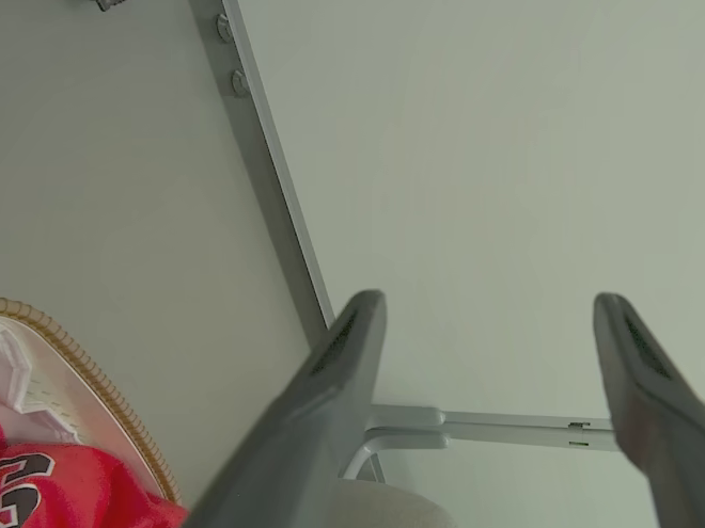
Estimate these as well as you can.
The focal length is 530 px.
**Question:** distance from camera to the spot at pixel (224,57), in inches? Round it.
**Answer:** I'd estimate 31 inches.

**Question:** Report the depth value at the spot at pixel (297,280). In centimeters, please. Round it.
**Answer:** Close to 95 centimeters.

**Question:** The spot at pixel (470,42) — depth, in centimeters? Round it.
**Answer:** The camera is 59 centimeters from the spot at pixel (470,42).

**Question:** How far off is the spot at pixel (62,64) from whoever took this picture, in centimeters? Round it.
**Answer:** It's roughly 57 centimeters from the lens.

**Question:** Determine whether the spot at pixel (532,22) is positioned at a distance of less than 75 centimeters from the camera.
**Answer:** yes

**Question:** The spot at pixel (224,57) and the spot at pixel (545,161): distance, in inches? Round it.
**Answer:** My estimate is 18 inches.

